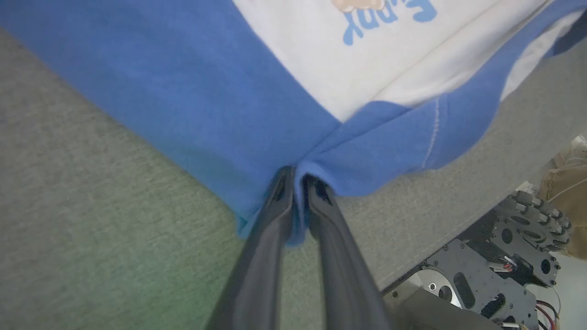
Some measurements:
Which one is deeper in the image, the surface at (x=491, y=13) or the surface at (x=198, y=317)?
The surface at (x=491, y=13).
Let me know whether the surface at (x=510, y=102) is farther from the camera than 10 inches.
No.
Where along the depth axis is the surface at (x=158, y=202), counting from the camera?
Around 3.4 inches.
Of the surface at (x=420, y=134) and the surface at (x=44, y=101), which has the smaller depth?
The surface at (x=44, y=101).
